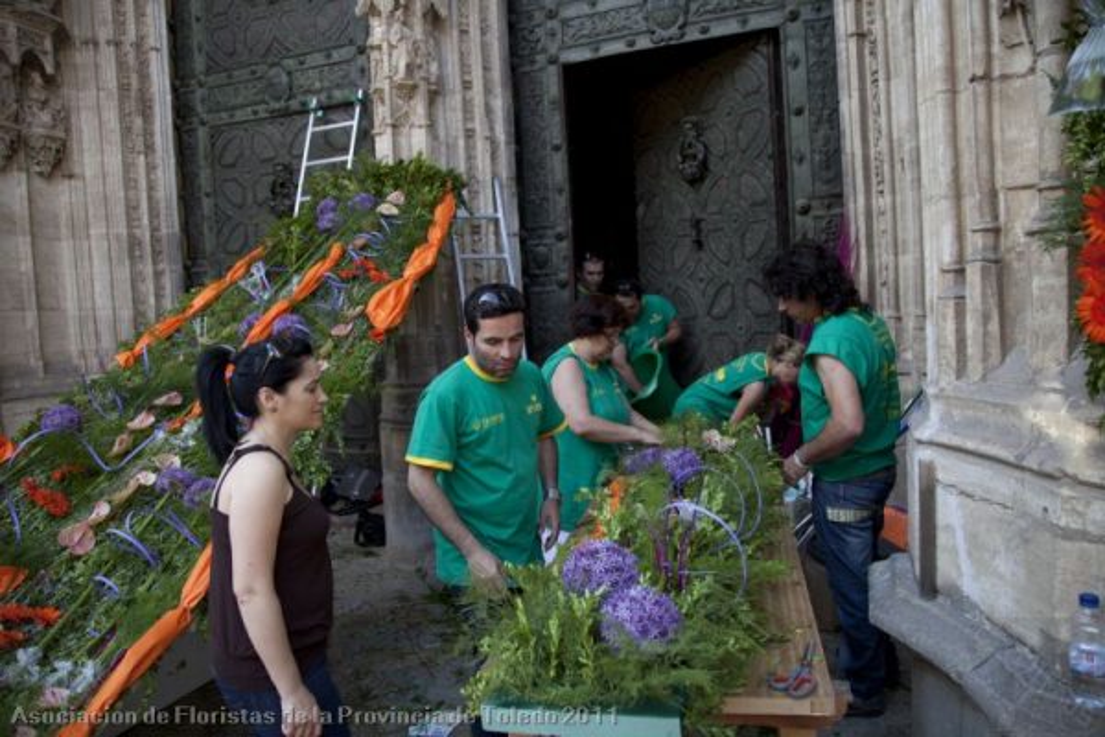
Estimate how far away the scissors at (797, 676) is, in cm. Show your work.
Opposite edges: (769, 688), (813, 648)
Physical span across the view ≈ 13.0 cm
Span in pixels = √((813 - 769)² + (688 - 648)²) = 59 px
Focal length ≈ 910 px
Distance = focal length × physical span / span in pixels = 910 × 13.0 / 59 = 200.5 cm
